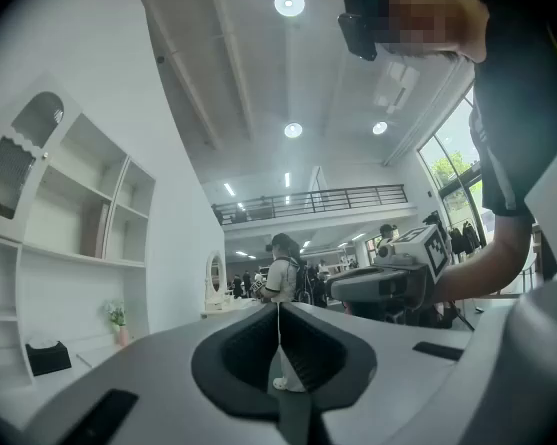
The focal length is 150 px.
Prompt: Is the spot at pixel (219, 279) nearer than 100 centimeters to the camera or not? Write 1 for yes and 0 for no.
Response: 0

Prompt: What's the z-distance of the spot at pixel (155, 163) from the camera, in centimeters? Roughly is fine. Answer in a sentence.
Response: The spot at pixel (155, 163) is at a depth of 112 centimeters.

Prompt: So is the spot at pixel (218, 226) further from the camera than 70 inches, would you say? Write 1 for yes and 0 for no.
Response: 1

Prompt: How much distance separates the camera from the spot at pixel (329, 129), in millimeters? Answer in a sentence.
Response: The range from the camera to the spot at pixel (329, 129) is 4700 millimeters.

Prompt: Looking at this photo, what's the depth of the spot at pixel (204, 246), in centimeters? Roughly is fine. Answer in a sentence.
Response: Relative to the camera, the spot at pixel (204, 246) sits at a depth of 202 centimeters.

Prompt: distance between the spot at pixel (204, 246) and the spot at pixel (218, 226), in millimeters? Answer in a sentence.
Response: The vector from the spot at pixel (204, 246) to the spot at pixel (218, 226) has a length of 812 millimeters.

